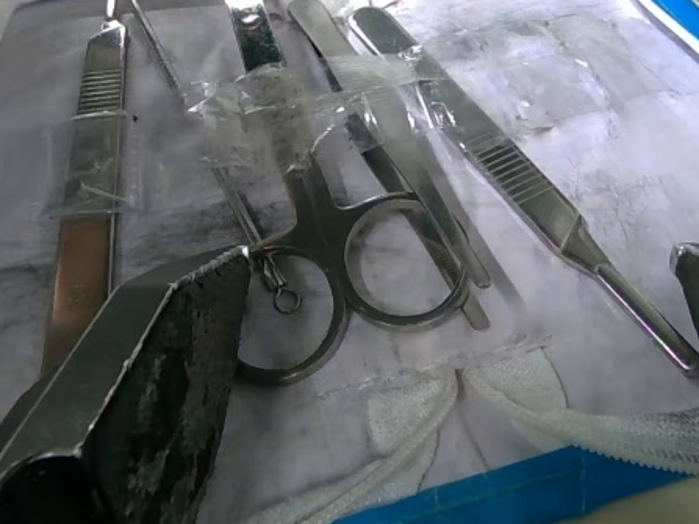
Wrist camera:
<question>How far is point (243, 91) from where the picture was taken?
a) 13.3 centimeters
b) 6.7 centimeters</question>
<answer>a</answer>
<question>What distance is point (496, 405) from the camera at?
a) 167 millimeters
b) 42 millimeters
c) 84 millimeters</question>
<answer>c</answer>
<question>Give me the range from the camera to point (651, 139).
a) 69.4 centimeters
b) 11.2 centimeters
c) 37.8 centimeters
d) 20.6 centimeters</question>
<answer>b</answer>
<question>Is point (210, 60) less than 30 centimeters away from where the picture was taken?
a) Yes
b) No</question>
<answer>a</answer>
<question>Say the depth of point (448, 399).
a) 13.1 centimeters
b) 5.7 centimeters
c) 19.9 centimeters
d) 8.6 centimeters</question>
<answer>d</answer>
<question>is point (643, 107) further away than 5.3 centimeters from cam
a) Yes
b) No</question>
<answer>a</answer>
